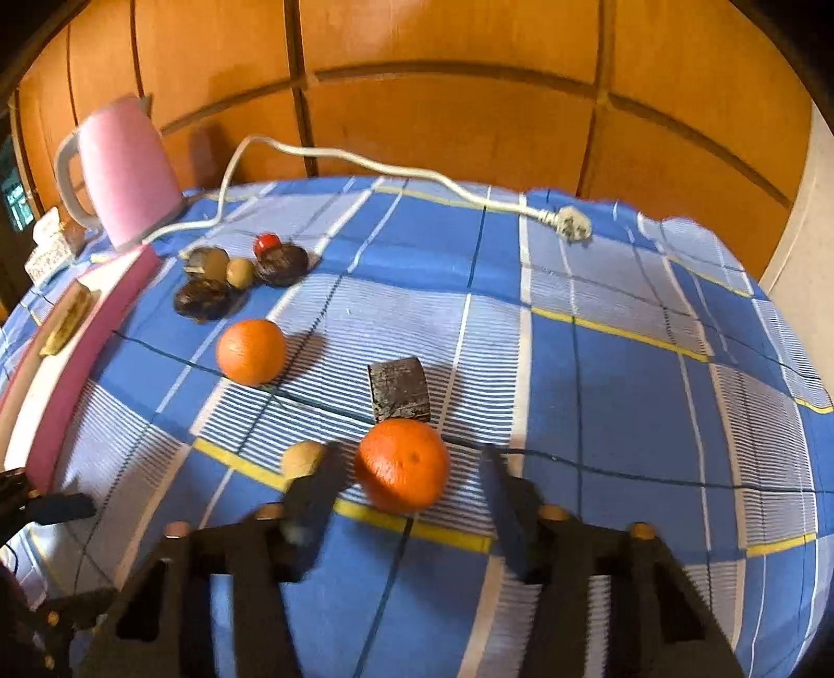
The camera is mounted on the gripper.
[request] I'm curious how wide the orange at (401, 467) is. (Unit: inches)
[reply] 1.4
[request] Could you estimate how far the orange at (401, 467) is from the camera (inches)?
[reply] 4.5
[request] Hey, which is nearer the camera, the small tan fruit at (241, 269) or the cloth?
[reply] cloth
